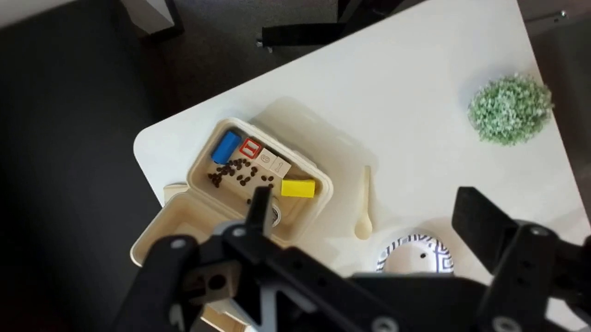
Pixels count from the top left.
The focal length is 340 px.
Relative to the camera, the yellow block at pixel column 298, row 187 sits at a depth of 62 centimeters.
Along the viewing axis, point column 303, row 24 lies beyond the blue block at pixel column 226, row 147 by 63 centimeters.
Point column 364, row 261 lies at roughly 68 centimeters from the camera.
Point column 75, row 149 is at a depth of 87 centimeters.
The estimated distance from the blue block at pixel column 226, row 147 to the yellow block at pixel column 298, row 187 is 15 centimeters.
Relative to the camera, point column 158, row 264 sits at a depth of 10 centimeters.
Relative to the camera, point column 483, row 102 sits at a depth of 57 centimeters.
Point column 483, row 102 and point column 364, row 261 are 37 centimeters apart.
